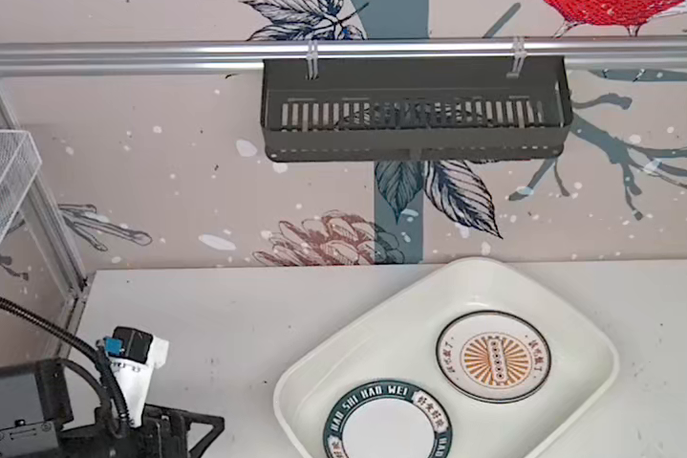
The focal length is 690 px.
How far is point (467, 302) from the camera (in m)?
1.165
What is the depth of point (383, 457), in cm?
96.8
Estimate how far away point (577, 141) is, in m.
1.079
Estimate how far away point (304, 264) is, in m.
1.258
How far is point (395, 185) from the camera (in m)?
1.151
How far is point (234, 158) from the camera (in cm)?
110.0
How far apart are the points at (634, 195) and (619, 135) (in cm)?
12.9
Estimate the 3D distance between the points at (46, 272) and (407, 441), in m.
0.706
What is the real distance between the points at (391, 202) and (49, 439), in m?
0.741
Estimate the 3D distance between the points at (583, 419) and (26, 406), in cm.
68.3
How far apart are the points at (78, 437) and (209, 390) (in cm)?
46.5
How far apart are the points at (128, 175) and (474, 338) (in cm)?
61.5
